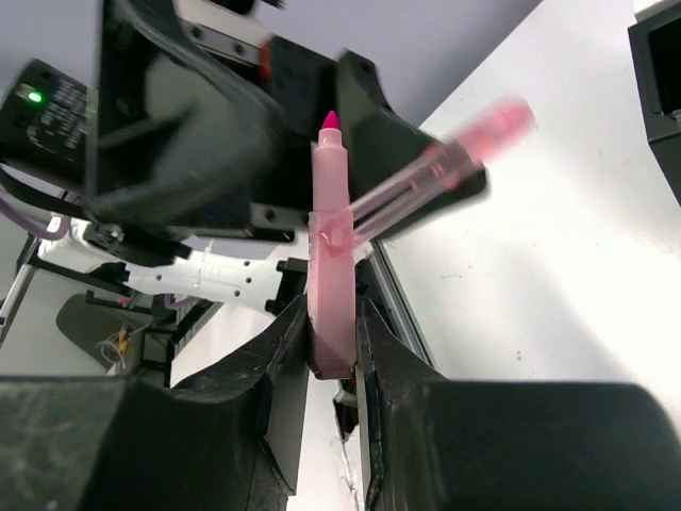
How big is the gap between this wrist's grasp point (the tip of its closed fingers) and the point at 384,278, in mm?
418

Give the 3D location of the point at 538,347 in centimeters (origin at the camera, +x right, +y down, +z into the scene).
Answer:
(17.5, 8.8, 38.5)

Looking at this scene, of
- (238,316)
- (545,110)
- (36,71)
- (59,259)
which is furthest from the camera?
(238,316)

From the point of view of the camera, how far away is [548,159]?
45.8cm

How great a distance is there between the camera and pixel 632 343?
33.2 centimetres

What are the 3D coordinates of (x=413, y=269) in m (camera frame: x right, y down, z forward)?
(0.082, 0.022, 0.538)

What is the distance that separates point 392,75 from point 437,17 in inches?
3.90

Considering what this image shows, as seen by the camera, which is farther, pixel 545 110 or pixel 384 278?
pixel 384 278

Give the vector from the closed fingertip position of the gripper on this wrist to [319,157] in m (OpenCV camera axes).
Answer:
(-0.003, -0.048, -0.023)

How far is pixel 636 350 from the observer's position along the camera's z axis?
32.9cm

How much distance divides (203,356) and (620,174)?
0.775 meters

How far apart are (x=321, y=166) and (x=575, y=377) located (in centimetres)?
33.0

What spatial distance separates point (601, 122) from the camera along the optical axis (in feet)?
1.406

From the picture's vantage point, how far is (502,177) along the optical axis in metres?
0.493

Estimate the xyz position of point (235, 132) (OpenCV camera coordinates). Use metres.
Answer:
(-0.029, -0.030, 0.104)

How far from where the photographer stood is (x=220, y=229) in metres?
0.164

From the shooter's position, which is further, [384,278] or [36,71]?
[384,278]

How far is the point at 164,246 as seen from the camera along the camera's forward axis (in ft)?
0.922

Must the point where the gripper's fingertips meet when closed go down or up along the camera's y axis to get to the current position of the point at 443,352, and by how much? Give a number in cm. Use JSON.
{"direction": "down", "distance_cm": 9.1}

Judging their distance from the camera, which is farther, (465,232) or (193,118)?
(465,232)

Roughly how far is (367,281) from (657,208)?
33.8 cm

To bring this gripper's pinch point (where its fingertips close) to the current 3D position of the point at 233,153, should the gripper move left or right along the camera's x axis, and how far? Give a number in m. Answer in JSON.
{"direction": "left", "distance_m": 0.023}

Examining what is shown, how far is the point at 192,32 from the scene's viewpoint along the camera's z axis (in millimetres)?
177

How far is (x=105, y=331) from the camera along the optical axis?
255.4 cm

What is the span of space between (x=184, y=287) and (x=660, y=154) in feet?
1.485

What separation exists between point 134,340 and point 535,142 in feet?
8.591

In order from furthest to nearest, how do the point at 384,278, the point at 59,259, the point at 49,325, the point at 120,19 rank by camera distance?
the point at 49,325 > the point at 384,278 > the point at 59,259 > the point at 120,19
